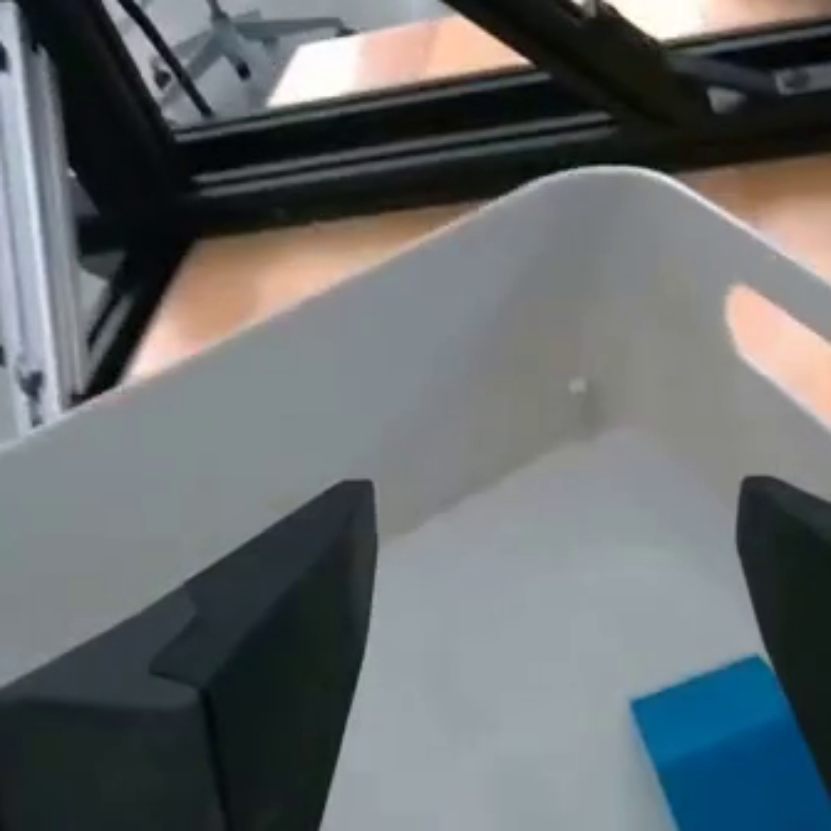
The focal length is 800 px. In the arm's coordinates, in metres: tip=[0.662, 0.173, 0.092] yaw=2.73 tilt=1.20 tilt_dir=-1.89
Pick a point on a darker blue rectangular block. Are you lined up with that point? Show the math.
Darker blue rectangular block: at (737, 737)
Going straight down, the gripper lands at: (635, 743)
Error right in the image: about 0.020 m
Error up in the image: about -0.001 m
Image right, in the arm's axes = (cos(yaw), sin(yaw)) = (cos(2.73), sin(2.73)) = (-0.916, 0.400)
Image up, in the arm's axes = (-sin(yaw), cos(yaw)) = (-0.400, -0.916)
Move = error right * image right + error up * image up = 0.020 * (-0.916, 0.400) + (-0.001) * (-0.400, -0.916) = (-0.018, 0.009) m
Target = tip + move = (0.662, 0.173) + (-0.018, 0.009) = (0.644, 0.182) m
Length of the move = sqrt((-0.018)^2 + 0.009^2) = 0.02012 m
Lined up (within 0.02 m)? 0.02012 >= 0.02, so no
